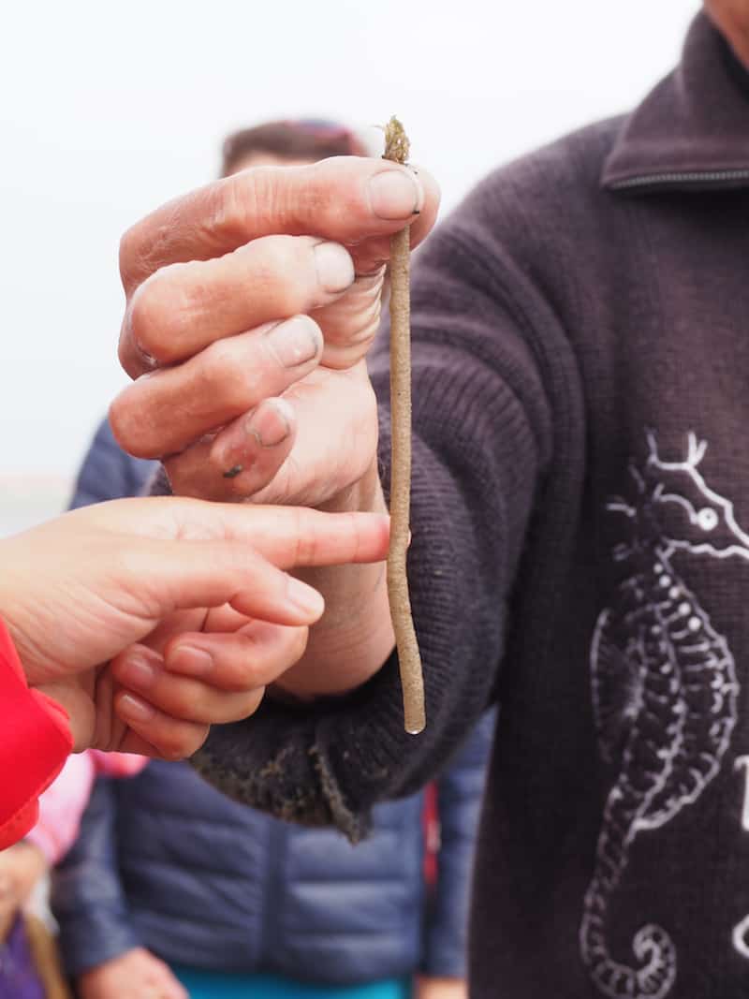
> Checking: how far is the pink jacket near (75, 799) from my camera right now (cm)? No need to be exact. Say it as you would aloud.
Two hundred thirty-two centimetres.
> In this picture, how far from the camera is point (537, 252) (cm)? No need to be exact. Say it as you would aloud.
One hundred seventy-three centimetres.
> Please report the distance between the lens and the blue puffy jacket near (260, 862). Report lengths in cm. No need to be exact. Say it as you would aloud.
Two hundred thirty-seven centimetres.
> camera to point (587, 810) distance pls
Report lengths in cm. No need to be exact. Say it as you would aloud.
One hundred seventy-three centimetres.
